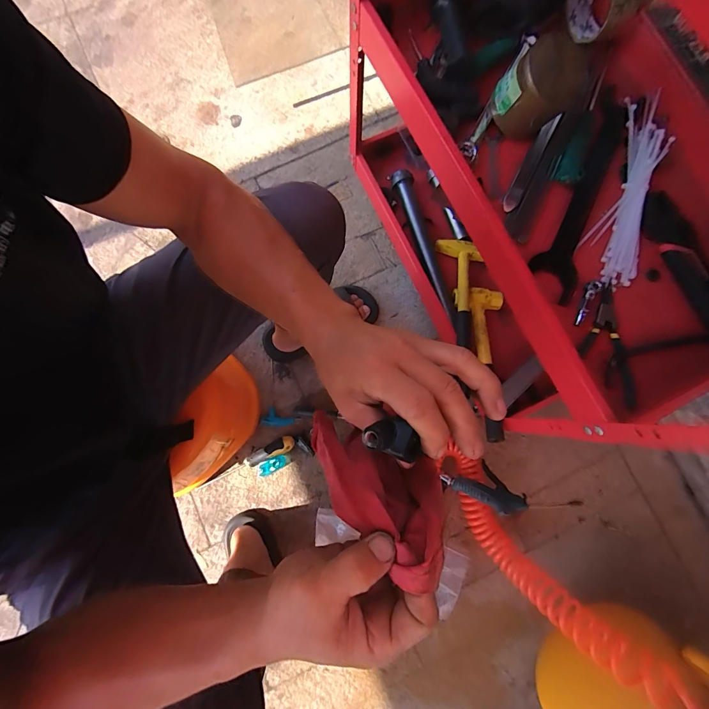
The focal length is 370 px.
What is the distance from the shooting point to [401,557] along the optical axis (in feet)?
0.733

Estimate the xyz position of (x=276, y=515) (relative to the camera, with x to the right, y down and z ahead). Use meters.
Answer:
(-0.159, 0.329, 0.758)

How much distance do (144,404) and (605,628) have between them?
0.738 m

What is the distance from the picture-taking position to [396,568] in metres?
0.220

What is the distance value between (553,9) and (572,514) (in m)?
0.886

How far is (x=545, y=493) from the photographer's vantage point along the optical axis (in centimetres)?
78.9

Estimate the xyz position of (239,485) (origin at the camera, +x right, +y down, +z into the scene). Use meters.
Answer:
(-0.239, 0.272, 0.771)

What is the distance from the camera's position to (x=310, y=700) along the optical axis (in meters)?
0.715

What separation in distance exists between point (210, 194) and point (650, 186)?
1.858 ft

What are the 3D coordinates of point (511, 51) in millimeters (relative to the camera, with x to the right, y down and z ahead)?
(220, -424, 518)

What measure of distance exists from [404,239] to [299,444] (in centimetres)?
47.2

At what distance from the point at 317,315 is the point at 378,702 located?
82.3cm

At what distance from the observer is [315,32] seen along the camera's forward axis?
87.2 centimetres

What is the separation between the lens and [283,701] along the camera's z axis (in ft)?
2.315

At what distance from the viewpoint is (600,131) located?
1.788ft

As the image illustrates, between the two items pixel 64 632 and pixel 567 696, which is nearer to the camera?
pixel 64 632

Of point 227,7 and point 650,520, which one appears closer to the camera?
point 650,520

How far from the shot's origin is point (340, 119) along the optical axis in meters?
0.895

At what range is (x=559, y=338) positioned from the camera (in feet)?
1.415

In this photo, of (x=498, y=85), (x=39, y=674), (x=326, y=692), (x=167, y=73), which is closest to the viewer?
(x=39, y=674)

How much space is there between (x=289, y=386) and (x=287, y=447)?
0.133 meters

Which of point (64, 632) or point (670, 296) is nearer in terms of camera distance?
point (64, 632)

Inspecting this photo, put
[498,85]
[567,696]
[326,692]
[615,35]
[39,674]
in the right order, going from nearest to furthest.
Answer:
1. [39,674]
2. [498,85]
3. [615,35]
4. [567,696]
5. [326,692]
